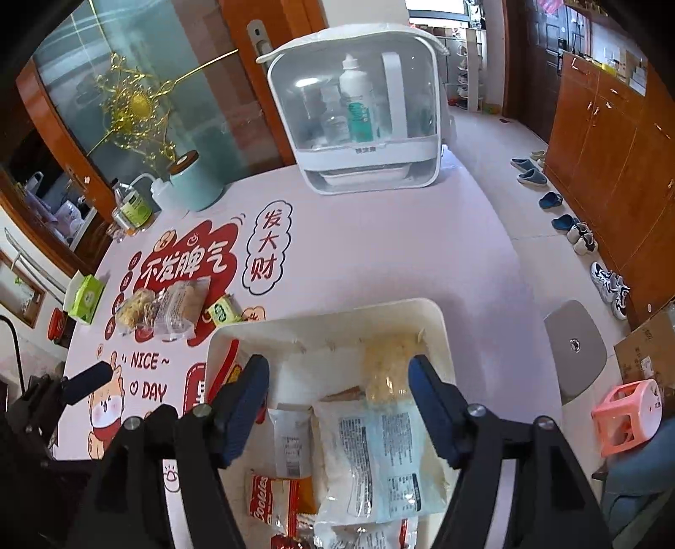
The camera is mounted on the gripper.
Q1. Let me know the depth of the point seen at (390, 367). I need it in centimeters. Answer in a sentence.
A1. I'd say 23.9 centimetres.

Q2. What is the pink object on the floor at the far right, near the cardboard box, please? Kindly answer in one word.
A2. Stool

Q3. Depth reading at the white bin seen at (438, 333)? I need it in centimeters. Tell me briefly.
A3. About 22.1 centimetres from the camera.

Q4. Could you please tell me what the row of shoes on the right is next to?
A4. The row of shoes is on the floor next to the brown wooden cabinets.

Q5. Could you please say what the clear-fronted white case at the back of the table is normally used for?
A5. It is normally used for storing items such as bottles and keeping dust off them.

